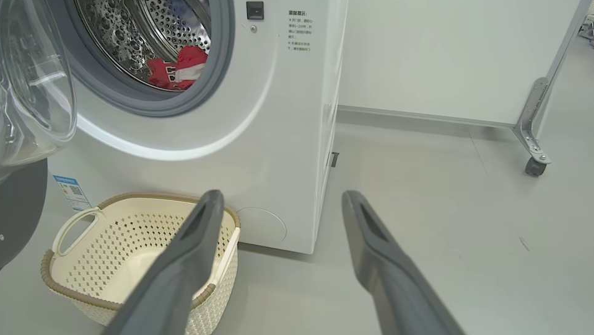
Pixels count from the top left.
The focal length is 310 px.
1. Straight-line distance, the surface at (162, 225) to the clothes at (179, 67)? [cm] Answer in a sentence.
The actual distance between the surface at (162, 225) and the clothes at (179, 67) is close to 29.7 centimetres.
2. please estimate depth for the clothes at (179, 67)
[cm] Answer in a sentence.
The clothes at (179, 67) have a depth from the camera of 49.4 centimetres.
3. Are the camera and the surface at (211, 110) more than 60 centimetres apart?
No
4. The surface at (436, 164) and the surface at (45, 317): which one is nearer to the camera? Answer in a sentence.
Depth-wise, of the surface at (436, 164) and the surface at (45, 317), the nearer is the surface at (45, 317).
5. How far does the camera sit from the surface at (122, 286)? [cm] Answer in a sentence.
The picture puts the surface at (122, 286) at a depth of 53.3 centimetres.
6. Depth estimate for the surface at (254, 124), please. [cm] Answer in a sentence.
The depth of the surface at (254, 124) is 43.4 centimetres.
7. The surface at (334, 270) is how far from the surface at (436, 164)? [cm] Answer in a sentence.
The surface at (436, 164) and the surface at (334, 270) sit about 50.0 centimetres from each other.
